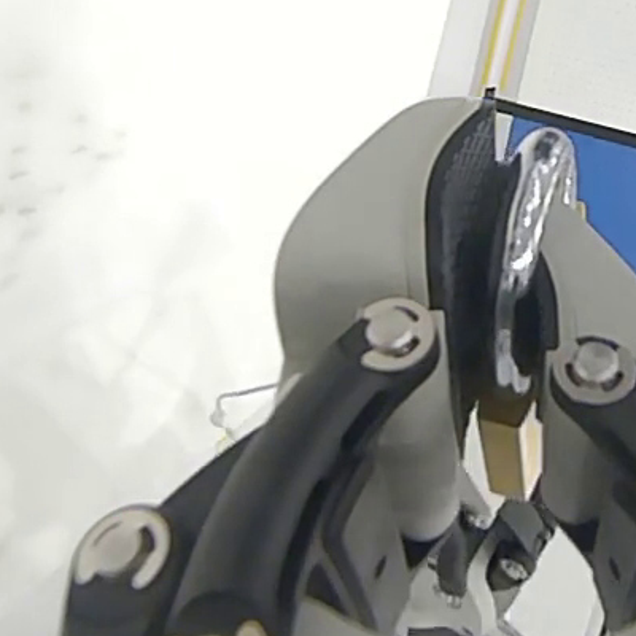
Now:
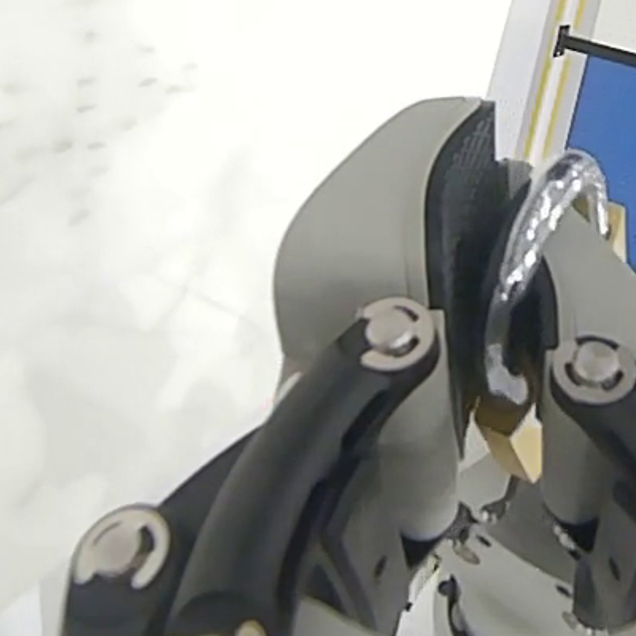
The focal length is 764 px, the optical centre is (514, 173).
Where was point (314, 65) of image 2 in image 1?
[241, 132]
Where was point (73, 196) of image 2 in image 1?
[5, 259]
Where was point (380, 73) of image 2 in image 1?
[306, 138]
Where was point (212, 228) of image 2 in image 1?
[139, 289]
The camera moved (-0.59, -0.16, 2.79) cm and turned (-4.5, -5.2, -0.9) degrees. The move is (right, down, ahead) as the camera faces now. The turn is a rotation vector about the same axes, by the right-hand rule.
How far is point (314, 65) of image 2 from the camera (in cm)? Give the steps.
Same point in image 1: (241, 132)
Lens distortion: small
With the camera's turn undone = (241, 132) rotated by (4.5, 5.2, 0.9) degrees = (316, 70)
Parallax in y = 70 - 65 = 5 px, too small to triangulate
Estimated depth ≈ 41.8 cm
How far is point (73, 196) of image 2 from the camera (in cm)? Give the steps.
Same point in image 1: (5, 259)
Lens distortion: too large to triangulate
Estimated depth ≈ 29.2 cm
